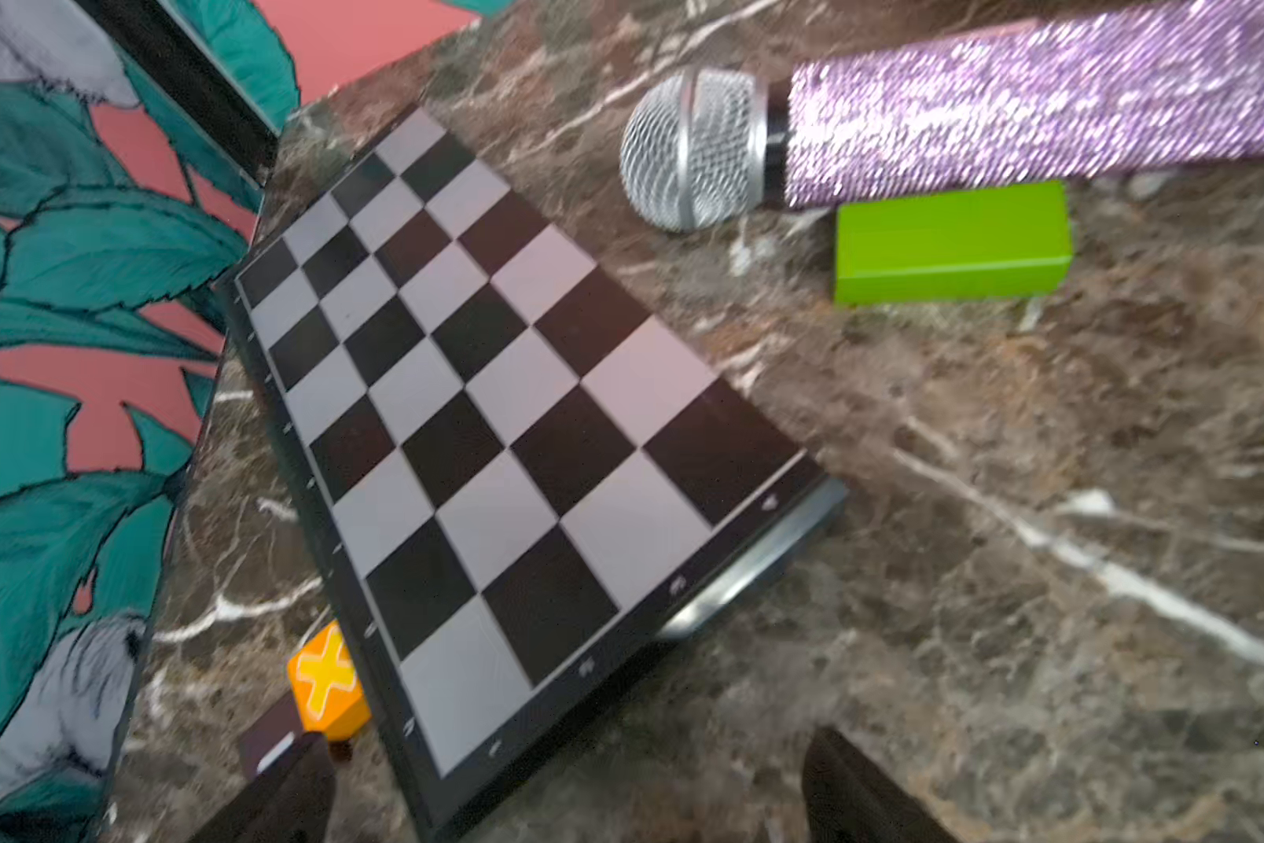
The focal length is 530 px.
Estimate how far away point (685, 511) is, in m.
0.146
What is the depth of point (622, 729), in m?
0.157
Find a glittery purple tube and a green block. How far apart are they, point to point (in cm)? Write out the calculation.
Glittery purple tube: at (1006, 109), depth ≈ 15.2 cm
Green block: at (969, 244), depth ≈ 15.9 cm
Difference across the image ≈ 3.4 cm
Depth difference = 15.9 - 15.2 = 0.7 cm
Total distance = sqrt(difference across the image^2 + depth difference^2) = sqrt(3.4^2 + 0.7^2) = 3.5 cm
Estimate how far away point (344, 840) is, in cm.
17.4
